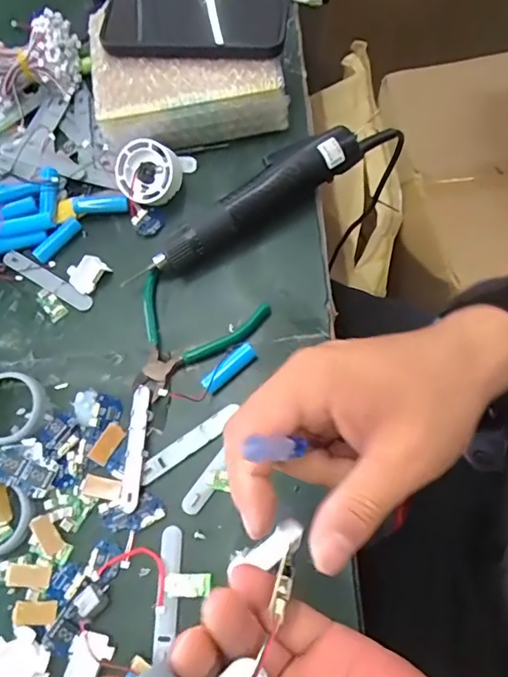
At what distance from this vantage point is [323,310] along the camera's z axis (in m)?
0.436

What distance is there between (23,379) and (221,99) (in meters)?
0.291

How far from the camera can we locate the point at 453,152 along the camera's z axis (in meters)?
0.942

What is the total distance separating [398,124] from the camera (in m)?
0.930

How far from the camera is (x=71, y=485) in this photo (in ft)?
1.316

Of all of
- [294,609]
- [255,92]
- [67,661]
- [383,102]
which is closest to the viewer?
[294,609]

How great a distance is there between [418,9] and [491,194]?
0.581 metres

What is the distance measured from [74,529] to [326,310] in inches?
10.25

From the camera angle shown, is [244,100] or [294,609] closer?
[294,609]

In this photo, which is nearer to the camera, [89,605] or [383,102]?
[89,605]

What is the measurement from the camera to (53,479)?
15.83 inches

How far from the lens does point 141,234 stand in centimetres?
47.1

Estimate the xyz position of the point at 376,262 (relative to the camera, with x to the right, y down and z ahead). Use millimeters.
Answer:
(191, -118, 807)

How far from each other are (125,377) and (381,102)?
0.743m

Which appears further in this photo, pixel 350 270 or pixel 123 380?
pixel 350 270

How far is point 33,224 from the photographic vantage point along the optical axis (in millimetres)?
461

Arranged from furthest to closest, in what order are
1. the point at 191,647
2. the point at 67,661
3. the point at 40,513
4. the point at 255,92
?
the point at 255,92 → the point at 40,513 → the point at 67,661 → the point at 191,647

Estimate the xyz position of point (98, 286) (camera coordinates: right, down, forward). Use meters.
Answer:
(-0.137, -0.046, 0.459)

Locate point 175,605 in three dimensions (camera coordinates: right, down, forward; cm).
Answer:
(-5.5, 18.9, 37.0)

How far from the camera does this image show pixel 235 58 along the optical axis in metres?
0.459

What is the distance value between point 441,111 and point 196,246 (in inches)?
26.66

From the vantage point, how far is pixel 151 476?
399 mm

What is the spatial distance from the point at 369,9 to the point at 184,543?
46.88 inches
